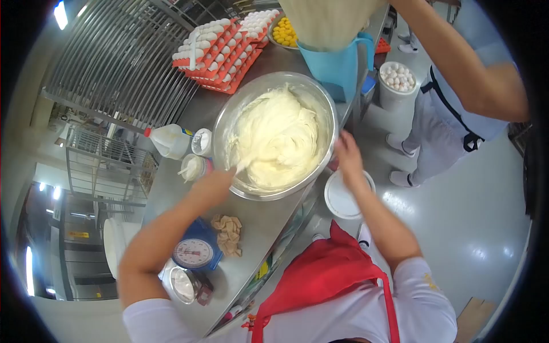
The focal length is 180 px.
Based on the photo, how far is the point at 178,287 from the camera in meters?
0.619

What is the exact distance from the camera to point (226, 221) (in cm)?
63.6

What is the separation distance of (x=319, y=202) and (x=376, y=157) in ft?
2.553

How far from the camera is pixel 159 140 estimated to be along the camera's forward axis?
0.620m

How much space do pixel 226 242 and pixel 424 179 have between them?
1018 mm

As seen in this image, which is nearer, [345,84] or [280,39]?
[345,84]

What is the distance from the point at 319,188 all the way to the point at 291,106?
0.812 m

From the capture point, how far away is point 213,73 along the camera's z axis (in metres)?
0.638

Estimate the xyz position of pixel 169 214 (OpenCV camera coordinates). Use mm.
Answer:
(-182, 72, 278)

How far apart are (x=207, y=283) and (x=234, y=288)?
15.4cm

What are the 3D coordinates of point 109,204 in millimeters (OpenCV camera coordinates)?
(-3897, 737, 2884)

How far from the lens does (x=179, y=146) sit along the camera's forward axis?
2.279 ft

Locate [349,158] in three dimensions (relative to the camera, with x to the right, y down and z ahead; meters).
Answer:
(0.172, -0.034, 0.347)

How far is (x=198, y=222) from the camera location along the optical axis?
719mm

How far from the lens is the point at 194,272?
69.2 cm

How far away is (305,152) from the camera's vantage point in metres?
0.511

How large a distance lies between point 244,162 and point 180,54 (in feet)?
2.104

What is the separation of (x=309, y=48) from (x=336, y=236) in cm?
71.9

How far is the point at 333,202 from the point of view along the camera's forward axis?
3.247 feet
